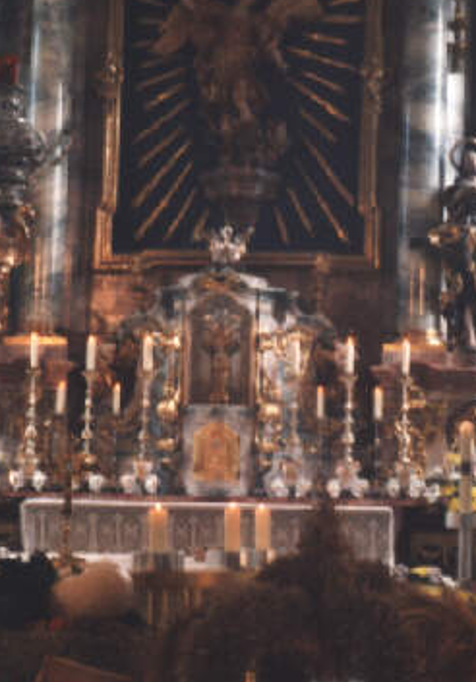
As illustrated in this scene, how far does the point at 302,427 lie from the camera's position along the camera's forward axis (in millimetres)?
12643

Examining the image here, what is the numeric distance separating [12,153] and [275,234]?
2.21 metres

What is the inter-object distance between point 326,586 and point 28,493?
9043 millimetres

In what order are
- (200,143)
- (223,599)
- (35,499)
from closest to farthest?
1. (223,599)
2. (35,499)
3. (200,143)

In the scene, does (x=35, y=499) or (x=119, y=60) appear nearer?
(x=35, y=499)

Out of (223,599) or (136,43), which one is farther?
(136,43)

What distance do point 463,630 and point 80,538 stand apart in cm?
817

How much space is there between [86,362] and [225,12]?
3046 millimetres

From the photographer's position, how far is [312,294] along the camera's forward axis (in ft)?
43.2

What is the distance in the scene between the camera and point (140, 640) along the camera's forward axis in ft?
12.8

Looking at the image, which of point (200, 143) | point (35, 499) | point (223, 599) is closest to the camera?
point (223, 599)

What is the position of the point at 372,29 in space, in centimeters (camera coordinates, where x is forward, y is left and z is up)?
(1342, -108, 250)

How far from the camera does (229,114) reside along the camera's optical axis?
13.3m

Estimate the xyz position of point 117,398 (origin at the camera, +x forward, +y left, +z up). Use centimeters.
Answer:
(1236, 89, -43)

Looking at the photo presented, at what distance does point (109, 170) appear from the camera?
13.5 meters

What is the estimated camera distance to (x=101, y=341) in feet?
42.8

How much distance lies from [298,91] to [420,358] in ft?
8.10

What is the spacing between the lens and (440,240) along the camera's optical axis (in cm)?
1263

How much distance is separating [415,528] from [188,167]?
11.6 feet

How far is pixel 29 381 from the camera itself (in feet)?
41.1

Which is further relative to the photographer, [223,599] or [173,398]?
[173,398]

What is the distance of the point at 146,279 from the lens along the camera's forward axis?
13.4 meters

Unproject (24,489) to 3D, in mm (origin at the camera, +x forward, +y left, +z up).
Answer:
(12243, 1560, -1086)
